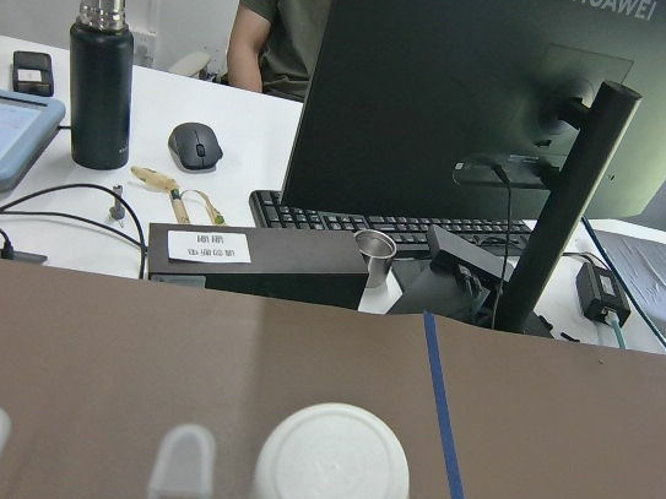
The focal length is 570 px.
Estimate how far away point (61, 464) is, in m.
0.336
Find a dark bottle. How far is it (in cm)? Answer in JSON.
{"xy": [102, 39], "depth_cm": 67.4}
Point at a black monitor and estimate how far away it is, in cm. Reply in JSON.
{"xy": [467, 28], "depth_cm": 49.9}
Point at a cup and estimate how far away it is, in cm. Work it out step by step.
Location: (377, 248)
Edge pixels: (373, 231), (384, 282)
Apparent span = sqrt((384 - 373)**2 + (282 - 231)**2) = 52 px
Real span ~ 6.7 cm
Distance from the camera = focal length * real span / apparent span = 570 * 6.7 / 52 = 73.4 cm
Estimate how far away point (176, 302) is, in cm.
46.6
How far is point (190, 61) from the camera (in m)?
1.430
